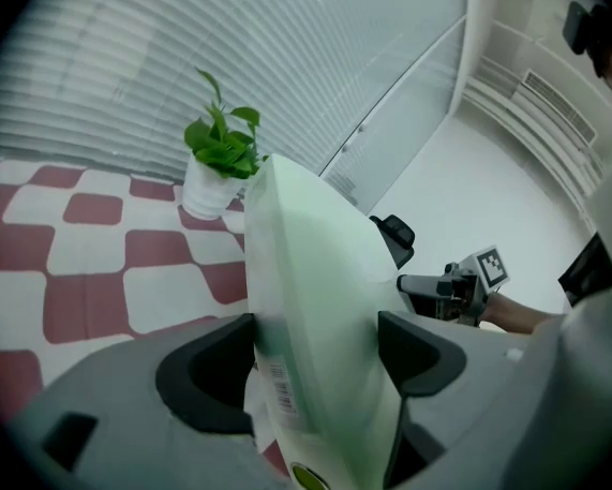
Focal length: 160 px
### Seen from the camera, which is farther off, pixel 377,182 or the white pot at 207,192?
Pixel 377,182 is further away.

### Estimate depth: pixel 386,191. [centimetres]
Around 151 centimetres.

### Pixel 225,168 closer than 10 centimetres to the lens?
No.

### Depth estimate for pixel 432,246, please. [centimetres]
Around 137 centimetres.

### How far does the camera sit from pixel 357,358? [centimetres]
Depth: 7 centimetres.

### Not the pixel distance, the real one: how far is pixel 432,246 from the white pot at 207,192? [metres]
roughly 1.84 metres

